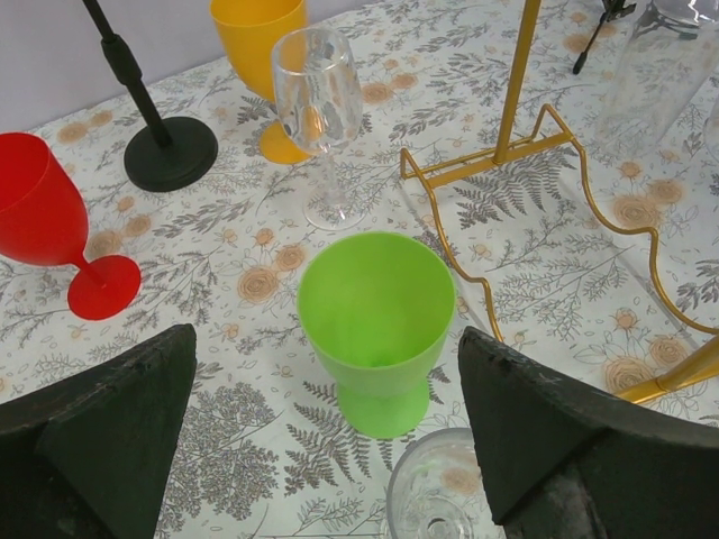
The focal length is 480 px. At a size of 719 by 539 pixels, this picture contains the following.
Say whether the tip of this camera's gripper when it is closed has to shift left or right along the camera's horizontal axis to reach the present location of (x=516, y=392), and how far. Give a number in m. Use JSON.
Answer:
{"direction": "right", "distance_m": 0.044}

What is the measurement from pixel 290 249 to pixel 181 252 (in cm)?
11.4

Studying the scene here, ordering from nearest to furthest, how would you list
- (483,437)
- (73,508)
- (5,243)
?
(73,508)
(483,437)
(5,243)

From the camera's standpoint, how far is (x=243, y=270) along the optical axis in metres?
0.467

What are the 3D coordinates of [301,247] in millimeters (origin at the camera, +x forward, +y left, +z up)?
(477, 58, 22)

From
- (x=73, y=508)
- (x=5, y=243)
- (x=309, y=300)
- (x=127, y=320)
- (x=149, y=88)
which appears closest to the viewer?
(x=73, y=508)

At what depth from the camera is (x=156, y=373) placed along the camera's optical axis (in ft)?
0.374

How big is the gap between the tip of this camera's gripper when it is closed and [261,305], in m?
0.307

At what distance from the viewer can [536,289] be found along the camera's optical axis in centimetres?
43.8

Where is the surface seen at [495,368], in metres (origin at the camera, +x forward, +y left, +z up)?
(0.117, -0.032, -0.024)

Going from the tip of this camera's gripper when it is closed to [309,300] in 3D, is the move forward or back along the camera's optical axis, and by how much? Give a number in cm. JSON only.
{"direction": "forward", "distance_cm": 12.1}

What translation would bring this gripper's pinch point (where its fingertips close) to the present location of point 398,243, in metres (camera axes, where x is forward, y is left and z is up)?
(0.128, -0.033, 0.035)

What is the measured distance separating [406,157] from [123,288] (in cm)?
30.9

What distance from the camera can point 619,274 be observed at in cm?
44.1

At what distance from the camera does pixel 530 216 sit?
48.1 centimetres

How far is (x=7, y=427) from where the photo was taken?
0.219ft

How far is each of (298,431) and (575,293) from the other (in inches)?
10.48

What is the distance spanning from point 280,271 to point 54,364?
0.739 feet

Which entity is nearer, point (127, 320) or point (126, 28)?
point (127, 320)

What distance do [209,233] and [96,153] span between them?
21.0cm

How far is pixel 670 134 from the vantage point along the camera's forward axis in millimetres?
524

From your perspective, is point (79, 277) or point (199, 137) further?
point (199, 137)

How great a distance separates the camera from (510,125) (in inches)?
16.26

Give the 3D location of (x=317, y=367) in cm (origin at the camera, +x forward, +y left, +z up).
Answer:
(41.0, 3.7, -8.4)

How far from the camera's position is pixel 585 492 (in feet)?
0.252

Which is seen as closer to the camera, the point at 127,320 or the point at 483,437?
the point at 483,437

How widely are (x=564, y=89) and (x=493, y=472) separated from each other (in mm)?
560
